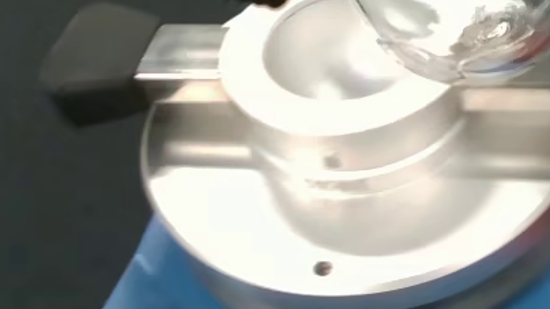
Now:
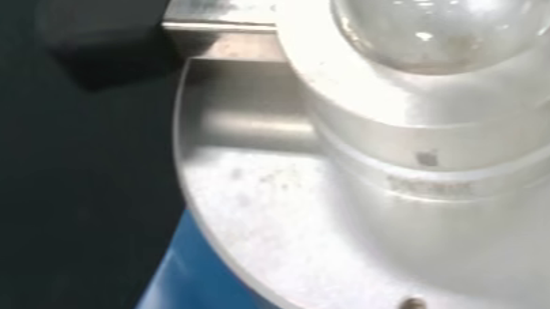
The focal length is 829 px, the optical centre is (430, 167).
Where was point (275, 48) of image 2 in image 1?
[220, 91]
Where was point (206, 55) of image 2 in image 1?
[168, 99]
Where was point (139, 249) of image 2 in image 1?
[102, 279]
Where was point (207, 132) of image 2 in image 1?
[168, 156]
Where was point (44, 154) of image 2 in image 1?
[18, 206]
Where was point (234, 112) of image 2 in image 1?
[189, 141]
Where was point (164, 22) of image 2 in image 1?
[136, 74]
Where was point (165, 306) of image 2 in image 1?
[134, 295]
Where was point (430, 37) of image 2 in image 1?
[333, 73]
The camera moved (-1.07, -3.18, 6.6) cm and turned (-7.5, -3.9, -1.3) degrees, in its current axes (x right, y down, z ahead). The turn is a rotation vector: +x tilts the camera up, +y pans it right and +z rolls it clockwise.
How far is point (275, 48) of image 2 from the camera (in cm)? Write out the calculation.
In image 1: (220, 91)
Lens distortion: small
Without the rotation = (220, 91) rotated by (7.5, 3.9, 1.3) degrees = (278, -23)
Shift in y = -23 - 48 = -71 px
Pixels from centre = -23 - 167 = -190 px
Depth = (focal length * move down - pixels from centre * move ahead) / shift = (829 * (-3.18) - (-190) * 6.6) / (-71) = (-2636.22 - (-1254)) / (-71) = -1382.22 / (-71) = 19.5 cm
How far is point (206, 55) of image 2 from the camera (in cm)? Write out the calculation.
In image 1: (168, 99)
Lens distortion: small
Without the rotation = (168, 99) rotated by (7.5, 3.9, 1.3) degrees = (227, -15)
Shift in y = -15 - 55 = -70 px
Pixels from centre = -15 - 167 = -182 px
Depth = (focal length * move down - pixels from centre * move ahead) / shift = (829 * (-3.18) - (-182) * 6.6) / (-70) = (-2636.22 - (-1201.2)) / (-70) = -1435.02 / (-70) = 20.5 cm
